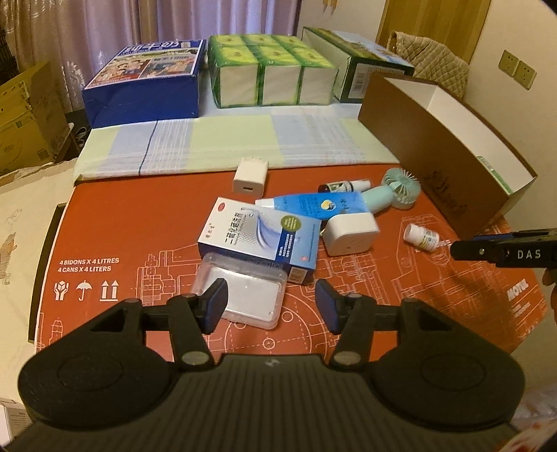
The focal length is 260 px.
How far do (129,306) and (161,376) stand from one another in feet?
0.14

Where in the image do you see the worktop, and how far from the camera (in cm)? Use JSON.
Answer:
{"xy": [115, 223], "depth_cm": 29.3}

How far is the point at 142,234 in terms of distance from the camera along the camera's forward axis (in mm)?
289

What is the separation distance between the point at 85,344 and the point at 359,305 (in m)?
0.10

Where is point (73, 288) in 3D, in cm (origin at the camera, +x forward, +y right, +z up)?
(22.9, -23.0, -7.8)

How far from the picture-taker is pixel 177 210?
317mm

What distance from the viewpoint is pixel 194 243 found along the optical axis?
0.29 metres

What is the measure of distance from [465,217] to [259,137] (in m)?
0.36

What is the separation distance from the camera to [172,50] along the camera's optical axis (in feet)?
1.50

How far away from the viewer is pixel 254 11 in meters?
1.07

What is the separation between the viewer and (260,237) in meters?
0.26

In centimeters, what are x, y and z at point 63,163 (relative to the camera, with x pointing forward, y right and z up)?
(72.2, -77.8, 21.6)

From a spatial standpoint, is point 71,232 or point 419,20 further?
point 419,20

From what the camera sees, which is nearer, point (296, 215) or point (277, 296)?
point (277, 296)

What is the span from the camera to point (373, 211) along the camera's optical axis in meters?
0.33

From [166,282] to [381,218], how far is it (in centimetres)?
28.8

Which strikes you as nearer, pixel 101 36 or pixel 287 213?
pixel 287 213

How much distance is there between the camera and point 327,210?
31.0 centimetres
